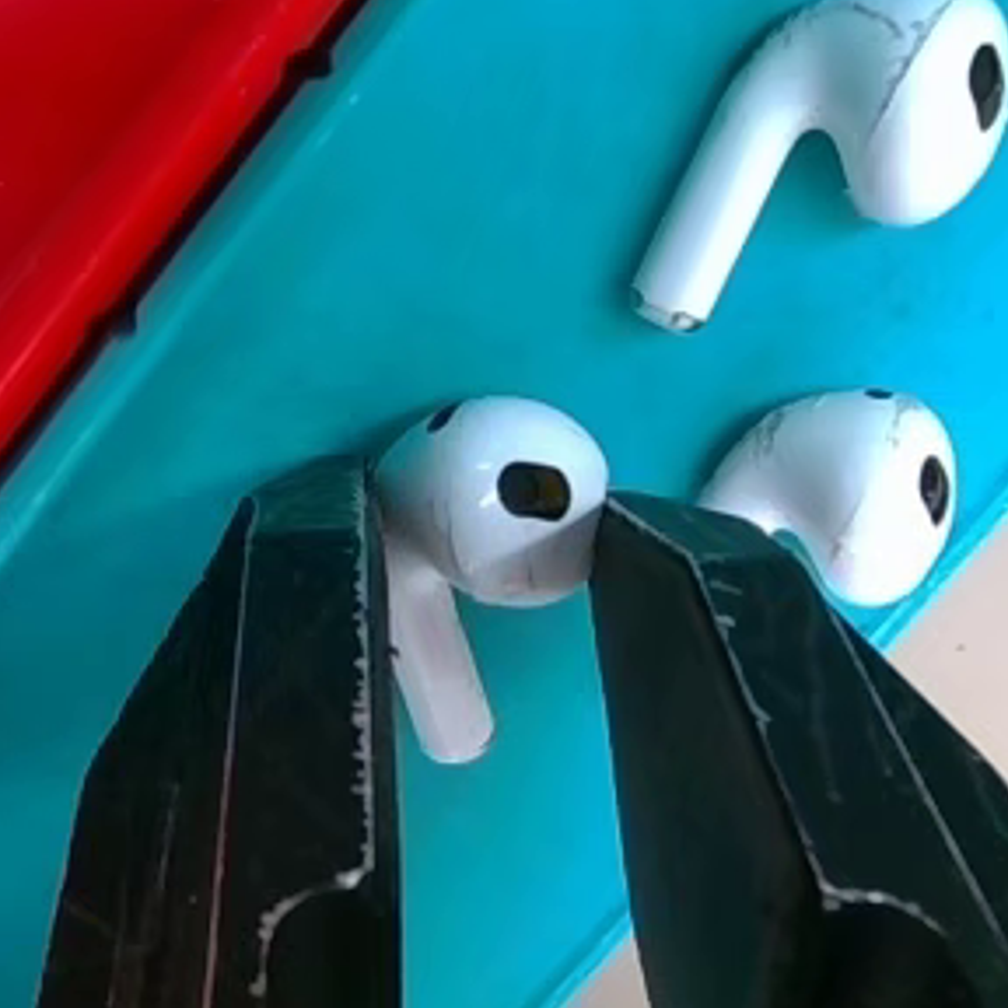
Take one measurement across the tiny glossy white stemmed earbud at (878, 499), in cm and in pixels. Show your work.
Actual size ~ 1.6 cm
Edge pixels: (764, 420), (942, 543)
Apparent size = sqrt((942 - 764)**2 + (543 - 420)**2) = 216 px
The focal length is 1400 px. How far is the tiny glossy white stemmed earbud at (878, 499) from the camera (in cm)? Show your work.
Distance from the camera = focal length * actual size / apparent size = 1400 * 1.6 / 216 = 10.4 cm
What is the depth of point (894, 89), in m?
0.093
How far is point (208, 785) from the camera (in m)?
0.065
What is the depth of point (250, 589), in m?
0.078
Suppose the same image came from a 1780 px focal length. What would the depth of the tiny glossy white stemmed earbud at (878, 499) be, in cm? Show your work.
Distance from the camera = focal length * actual size / apparent size = 1780 * 1.6 / 216 = 13.2 cm
